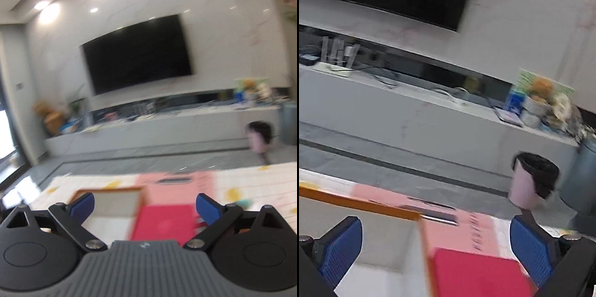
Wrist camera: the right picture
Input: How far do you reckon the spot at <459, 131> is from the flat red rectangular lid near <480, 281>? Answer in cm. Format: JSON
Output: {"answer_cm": 148.6}
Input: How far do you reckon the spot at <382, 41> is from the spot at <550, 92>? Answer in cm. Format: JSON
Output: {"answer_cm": 102.8}
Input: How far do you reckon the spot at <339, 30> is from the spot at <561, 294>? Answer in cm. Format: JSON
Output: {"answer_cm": 197.3}
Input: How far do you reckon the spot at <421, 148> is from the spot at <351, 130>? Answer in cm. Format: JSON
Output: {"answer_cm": 38.8}
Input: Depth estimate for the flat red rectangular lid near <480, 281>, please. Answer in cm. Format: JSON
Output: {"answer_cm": 36.2}
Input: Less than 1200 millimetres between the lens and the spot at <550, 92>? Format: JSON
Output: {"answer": false}
